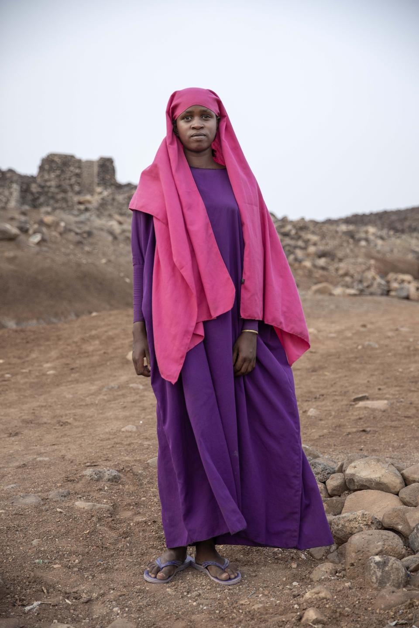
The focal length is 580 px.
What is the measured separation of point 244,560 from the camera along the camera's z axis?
95.9 inches

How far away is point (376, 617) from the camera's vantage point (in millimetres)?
1880

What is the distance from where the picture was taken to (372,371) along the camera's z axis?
226 inches

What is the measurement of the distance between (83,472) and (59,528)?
66cm

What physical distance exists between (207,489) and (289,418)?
43cm

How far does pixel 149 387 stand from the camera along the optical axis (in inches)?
222

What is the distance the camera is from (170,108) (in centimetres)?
243

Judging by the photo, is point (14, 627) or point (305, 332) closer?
point (14, 627)

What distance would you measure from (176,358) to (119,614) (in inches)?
36.3

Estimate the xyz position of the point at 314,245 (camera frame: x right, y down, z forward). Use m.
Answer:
(2.75, -1.80, 15.22)

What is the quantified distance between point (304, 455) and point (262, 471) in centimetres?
19

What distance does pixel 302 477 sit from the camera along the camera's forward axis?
7.89 feet

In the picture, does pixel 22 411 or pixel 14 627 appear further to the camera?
pixel 22 411

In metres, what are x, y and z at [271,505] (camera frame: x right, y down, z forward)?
(0.25, 0.78, 2.37)

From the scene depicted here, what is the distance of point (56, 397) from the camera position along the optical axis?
551cm

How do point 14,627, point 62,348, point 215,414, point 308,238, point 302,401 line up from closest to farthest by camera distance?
1. point 14,627
2. point 215,414
3. point 302,401
4. point 62,348
5. point 308,238

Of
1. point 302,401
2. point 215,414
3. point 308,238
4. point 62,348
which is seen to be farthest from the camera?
point 308,238

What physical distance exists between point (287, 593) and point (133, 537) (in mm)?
840

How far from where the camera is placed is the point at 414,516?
249 centimetres

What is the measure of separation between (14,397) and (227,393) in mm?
3837

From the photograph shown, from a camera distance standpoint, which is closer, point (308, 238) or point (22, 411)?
point (22, 411)

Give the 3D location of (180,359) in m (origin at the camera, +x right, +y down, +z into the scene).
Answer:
(-0.11, 0.17, 2.21)

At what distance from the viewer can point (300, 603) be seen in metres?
2.00
